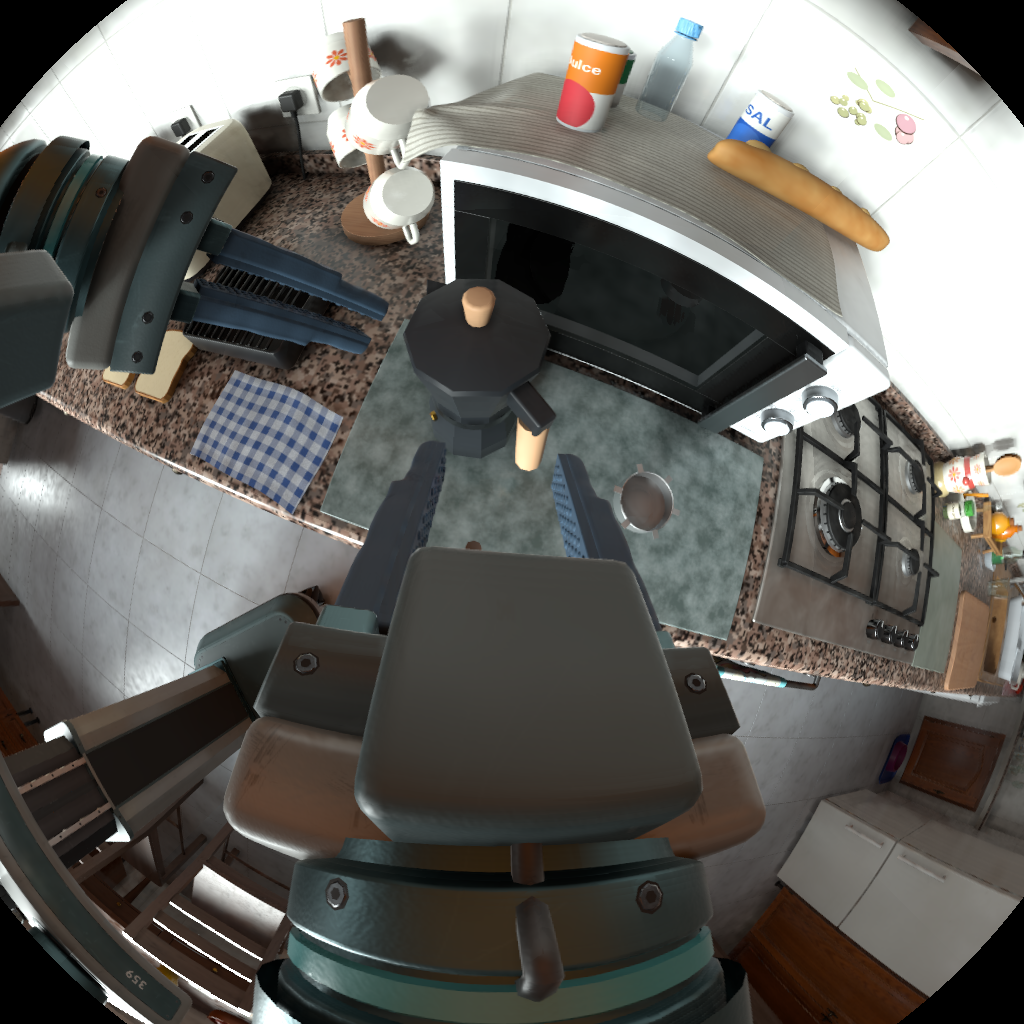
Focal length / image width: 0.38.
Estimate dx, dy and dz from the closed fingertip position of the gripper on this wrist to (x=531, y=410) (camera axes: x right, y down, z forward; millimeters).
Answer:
(19, -49, 91)

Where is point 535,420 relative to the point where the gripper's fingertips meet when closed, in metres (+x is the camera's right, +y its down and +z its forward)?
(0.021, -0.042, 0.091)

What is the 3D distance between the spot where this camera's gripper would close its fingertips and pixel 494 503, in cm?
25.6

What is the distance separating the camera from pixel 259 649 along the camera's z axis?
94.5cm

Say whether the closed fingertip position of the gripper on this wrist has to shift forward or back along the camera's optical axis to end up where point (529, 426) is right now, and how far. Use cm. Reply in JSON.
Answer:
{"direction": "forward", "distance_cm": 10.3}

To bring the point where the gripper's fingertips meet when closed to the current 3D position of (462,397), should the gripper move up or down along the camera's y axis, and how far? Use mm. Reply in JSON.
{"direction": "up", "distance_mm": 57}

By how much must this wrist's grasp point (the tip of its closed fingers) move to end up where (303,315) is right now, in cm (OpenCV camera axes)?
(-9.0, -6.9, -2.5)

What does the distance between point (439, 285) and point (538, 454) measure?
0.528 ft

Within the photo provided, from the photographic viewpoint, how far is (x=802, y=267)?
233 mm

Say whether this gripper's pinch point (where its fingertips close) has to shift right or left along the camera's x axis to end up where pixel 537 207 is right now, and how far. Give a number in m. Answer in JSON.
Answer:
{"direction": "right", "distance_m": 0.025}

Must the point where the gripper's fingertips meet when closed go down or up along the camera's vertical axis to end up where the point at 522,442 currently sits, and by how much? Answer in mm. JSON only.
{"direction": "up", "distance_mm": 34}

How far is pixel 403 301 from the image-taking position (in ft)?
1.460

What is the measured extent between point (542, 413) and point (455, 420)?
110mm

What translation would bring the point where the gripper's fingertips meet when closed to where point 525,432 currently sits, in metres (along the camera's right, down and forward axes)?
(0.015, -0.037, 0.110)

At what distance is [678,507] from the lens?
446 mm

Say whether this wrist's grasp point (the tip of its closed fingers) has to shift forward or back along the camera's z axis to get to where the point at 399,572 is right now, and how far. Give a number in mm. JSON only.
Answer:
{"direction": "back", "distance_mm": 76}

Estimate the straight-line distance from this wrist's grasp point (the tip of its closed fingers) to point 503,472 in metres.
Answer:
0.261

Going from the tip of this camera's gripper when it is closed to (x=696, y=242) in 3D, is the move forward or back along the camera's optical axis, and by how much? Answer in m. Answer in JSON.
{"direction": "forward", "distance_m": 0.051}

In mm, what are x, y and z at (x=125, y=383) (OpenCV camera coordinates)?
(-625, -208, 374)

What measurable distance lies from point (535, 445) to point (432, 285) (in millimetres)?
152
